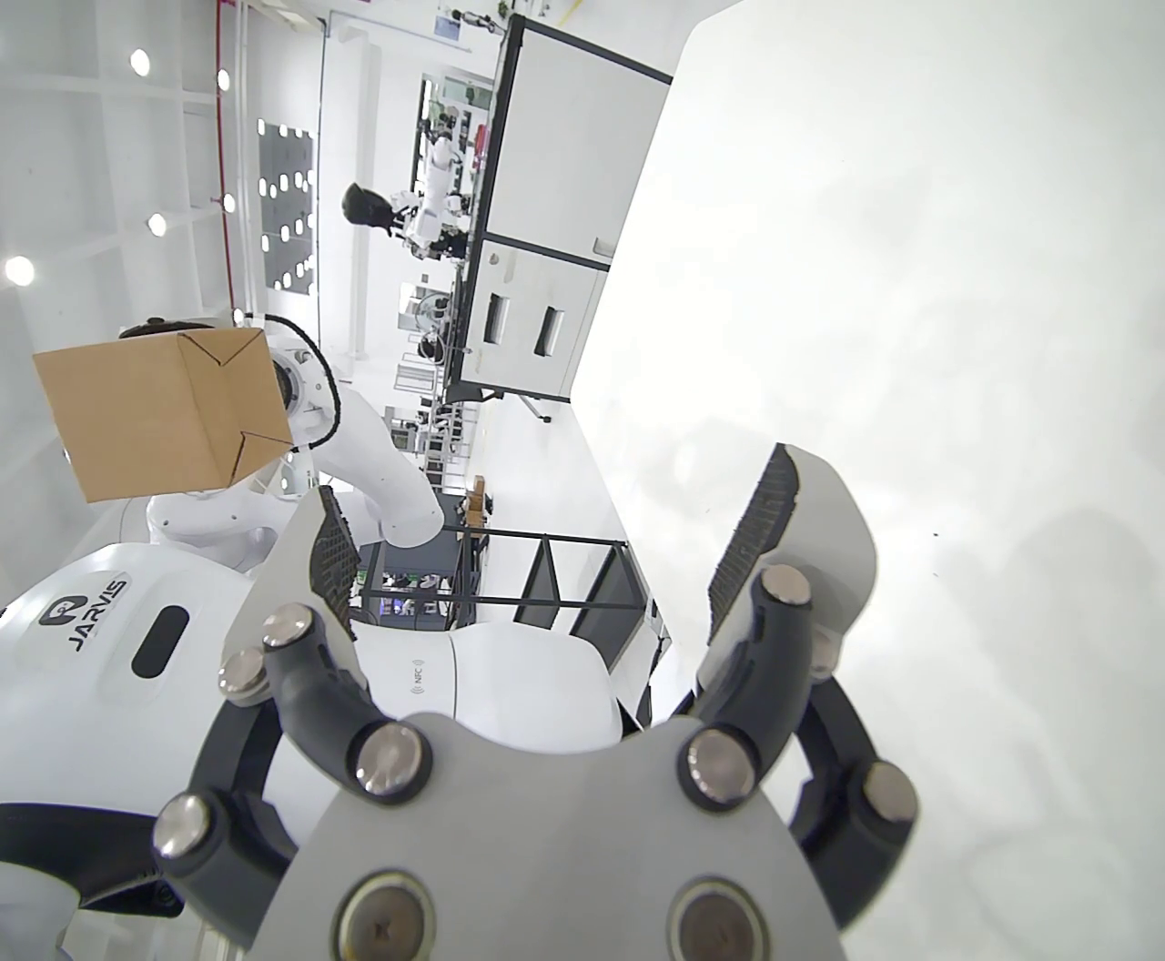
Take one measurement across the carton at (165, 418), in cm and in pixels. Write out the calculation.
Real size ~ 8.1 cm
Endpoints: (154, 336), (175, 493)
Size in pixels = sqrt((175 - 154)**2 + (493 - 336)**2) = 158 px
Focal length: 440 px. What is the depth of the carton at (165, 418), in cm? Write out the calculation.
Depth = focal length * real size / size in pixels = 440 * 8.1 / 158 = 22.6 cm
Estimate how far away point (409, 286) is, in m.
5.963
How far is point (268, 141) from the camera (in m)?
5.372
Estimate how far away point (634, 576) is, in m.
1.754
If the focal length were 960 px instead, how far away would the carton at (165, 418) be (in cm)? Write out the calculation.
Depth = focal length * real size / size in pixels = 960 * 8.1 / 158 = 49.2 cm
